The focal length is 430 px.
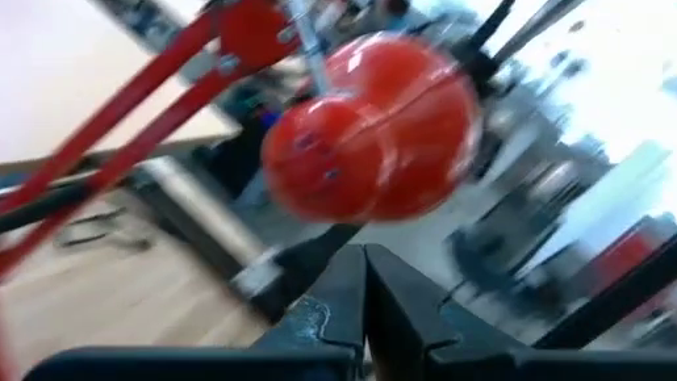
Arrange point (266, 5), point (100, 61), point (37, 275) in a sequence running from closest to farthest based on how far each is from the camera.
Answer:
point (266, 5) < point (37, 275) < point (100, 61)

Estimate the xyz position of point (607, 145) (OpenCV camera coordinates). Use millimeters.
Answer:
(2659, -448, 4226)

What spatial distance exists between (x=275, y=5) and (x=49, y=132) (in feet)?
2.420

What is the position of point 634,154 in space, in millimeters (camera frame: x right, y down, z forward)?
(2853, -349, 4132)

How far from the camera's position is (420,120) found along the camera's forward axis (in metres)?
0.200

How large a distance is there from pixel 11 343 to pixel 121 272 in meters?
0.187

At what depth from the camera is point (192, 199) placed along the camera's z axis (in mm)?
909

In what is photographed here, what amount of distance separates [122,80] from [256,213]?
1.666 metres

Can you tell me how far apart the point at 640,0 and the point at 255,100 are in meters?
3.485

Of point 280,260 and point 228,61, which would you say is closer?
point 228,61

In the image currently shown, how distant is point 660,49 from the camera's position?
3.978 m

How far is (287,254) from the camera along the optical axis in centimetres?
84.9

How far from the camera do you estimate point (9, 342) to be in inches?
18.25

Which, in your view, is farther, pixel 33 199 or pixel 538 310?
pixel 538 310

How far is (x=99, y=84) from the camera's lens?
1.010 m

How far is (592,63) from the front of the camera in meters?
4.281

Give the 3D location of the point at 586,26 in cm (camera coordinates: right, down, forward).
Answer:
(249.6, -164.5, 429.0)

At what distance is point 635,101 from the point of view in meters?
4.142

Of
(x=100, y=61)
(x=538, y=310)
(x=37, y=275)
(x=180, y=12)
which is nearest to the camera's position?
(x=37, y=275)

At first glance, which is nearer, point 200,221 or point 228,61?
point 228,61

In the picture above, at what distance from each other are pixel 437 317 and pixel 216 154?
9.072ft

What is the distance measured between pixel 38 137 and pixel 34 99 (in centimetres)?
13.0

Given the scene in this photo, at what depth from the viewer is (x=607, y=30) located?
13.841ft
